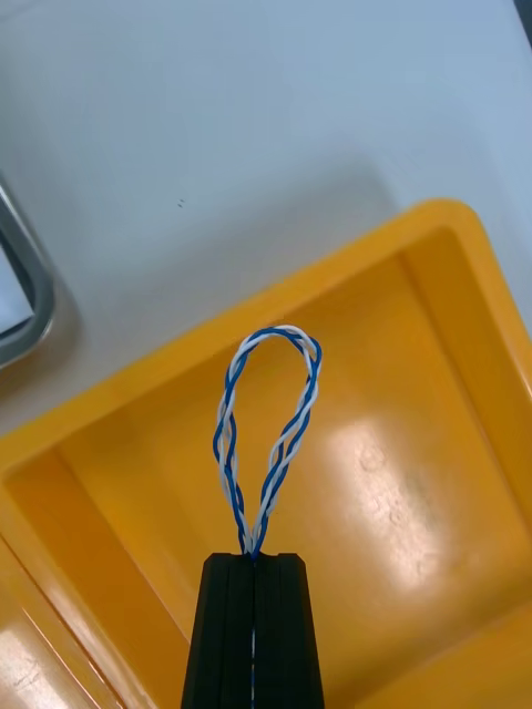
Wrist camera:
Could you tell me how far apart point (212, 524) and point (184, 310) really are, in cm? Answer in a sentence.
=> The real-world distance between point (212, 524) and point (184, 310) is approximately 15 cm.
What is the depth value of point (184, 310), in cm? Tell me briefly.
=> Point (184, 310) is at a depth of 29 cm.
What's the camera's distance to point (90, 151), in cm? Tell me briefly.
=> The z-distance from the camera to point (90, 151) is 27 cm.
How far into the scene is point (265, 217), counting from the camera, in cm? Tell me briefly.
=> The photo places point (265, 217) at a depth of 29 cm.
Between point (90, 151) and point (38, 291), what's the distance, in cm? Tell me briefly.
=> distance from point (90, 151) to point (38, 291) is roughly 10 cm
